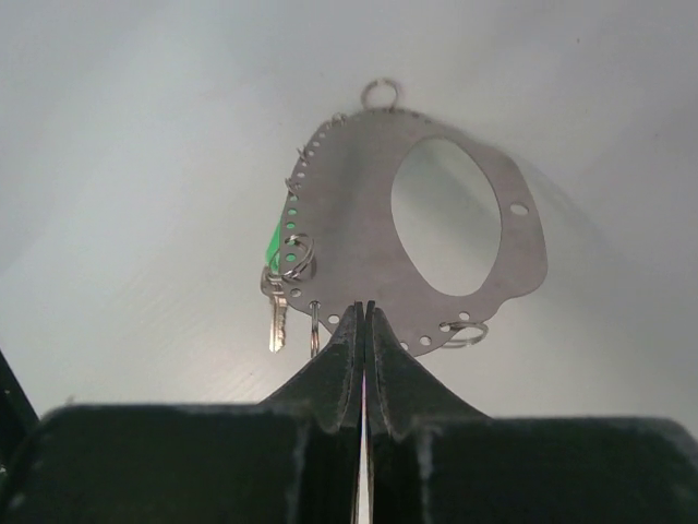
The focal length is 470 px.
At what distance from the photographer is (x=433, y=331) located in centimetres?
26.1

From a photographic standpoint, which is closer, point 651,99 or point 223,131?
point 651,99

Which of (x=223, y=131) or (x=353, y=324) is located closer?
(x=353, y=324)

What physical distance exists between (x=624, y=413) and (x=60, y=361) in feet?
1.135

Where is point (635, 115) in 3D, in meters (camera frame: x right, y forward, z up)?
(0.157, 0.249, 0.080)

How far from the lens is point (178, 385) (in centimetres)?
29.7

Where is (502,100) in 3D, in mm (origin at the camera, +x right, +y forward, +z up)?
(89, 269, 93)

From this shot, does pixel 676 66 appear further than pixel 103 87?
No

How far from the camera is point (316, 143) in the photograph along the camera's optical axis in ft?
0.966

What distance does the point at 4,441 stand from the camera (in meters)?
0.328

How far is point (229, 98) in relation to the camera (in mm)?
315

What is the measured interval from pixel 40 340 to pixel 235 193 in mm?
170

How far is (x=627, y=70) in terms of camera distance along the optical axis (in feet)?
0.830

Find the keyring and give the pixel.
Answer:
(351, 218)

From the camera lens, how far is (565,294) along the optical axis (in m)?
0.247

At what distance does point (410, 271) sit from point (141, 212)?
0.186 meters

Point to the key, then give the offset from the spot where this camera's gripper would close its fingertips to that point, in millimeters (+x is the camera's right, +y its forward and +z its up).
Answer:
[275, 246], offset (-50, 143, 27)

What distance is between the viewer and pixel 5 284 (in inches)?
13.46

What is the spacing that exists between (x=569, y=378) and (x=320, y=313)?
14.1cm
